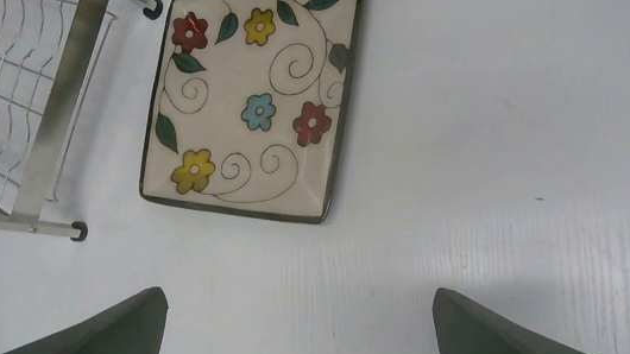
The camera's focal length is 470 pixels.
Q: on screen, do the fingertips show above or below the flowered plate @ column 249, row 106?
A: Below.
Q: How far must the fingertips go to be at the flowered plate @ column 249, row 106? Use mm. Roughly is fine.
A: 313 millimetres.
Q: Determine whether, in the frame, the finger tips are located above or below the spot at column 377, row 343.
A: Above.
